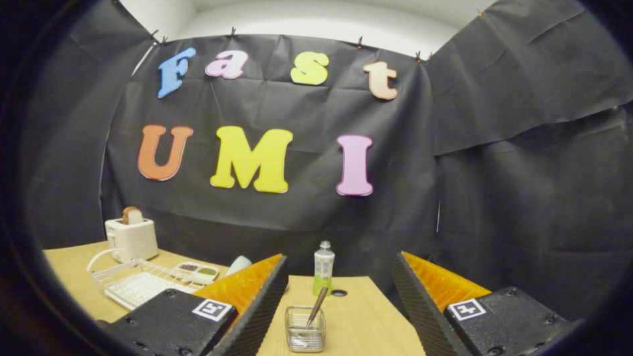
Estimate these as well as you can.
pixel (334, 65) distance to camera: 0.986 metres
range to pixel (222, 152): 0.886 metres
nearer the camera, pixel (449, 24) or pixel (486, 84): pixel (486, 84)
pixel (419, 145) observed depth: 0.964 metres
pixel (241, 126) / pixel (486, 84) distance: 1.069 metres
